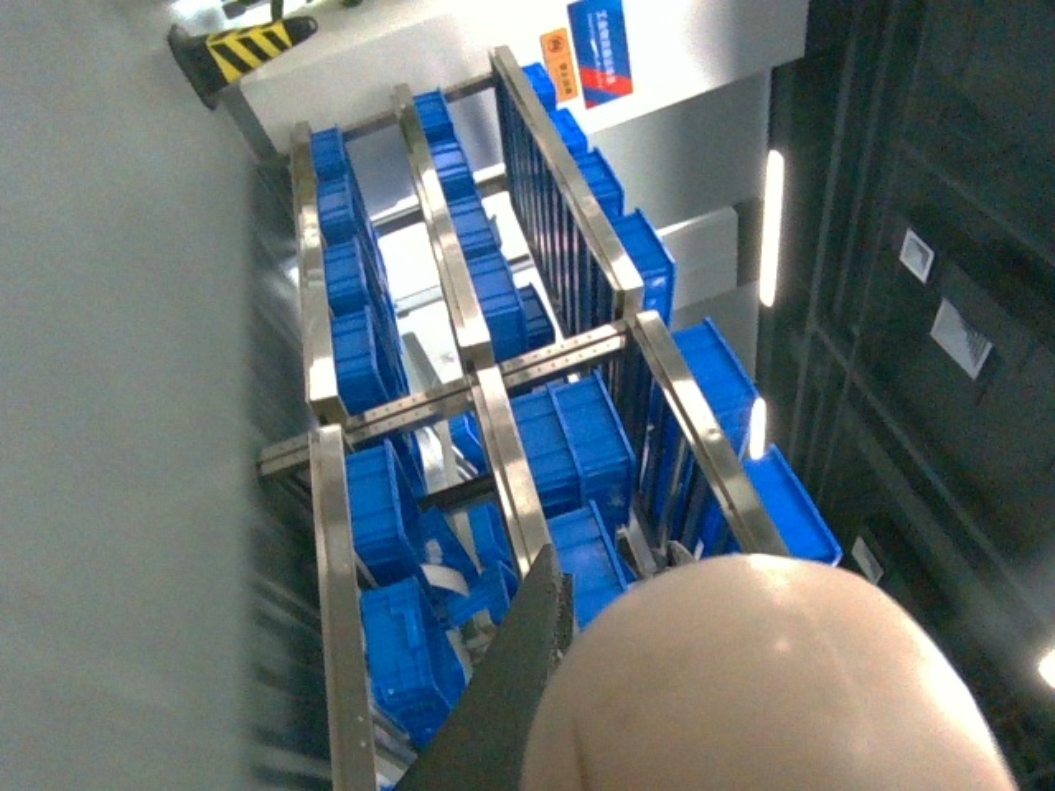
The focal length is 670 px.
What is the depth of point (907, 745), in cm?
6.3
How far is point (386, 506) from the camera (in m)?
1.985
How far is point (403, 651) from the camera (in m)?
1.817
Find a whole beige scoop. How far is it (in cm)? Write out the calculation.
Position in the image: (745, 671)
Endpoints: (557, 673), (955, 673)
Size in pixels = 955 - 557 = 398 px
True size: about 4.5 cm
Distance = focal length * true size / size in pixels = 670 * 4.5 / 398 = 7.6 cm
